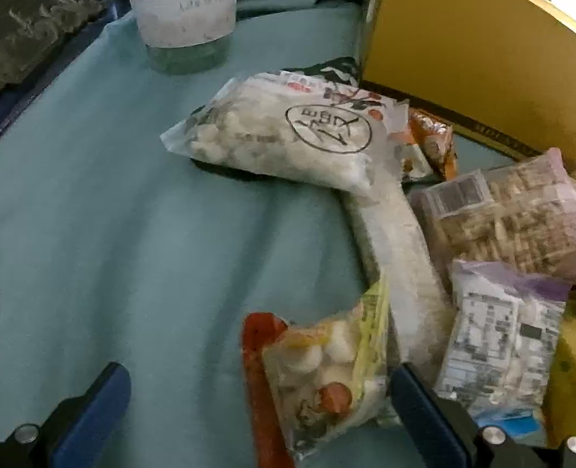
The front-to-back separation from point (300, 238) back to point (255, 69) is 7.7 cm.
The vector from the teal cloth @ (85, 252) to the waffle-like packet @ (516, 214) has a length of 20.7 cm.
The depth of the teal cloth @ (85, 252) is 14.3 cm.
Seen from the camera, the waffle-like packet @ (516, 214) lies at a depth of 13.1 cm.
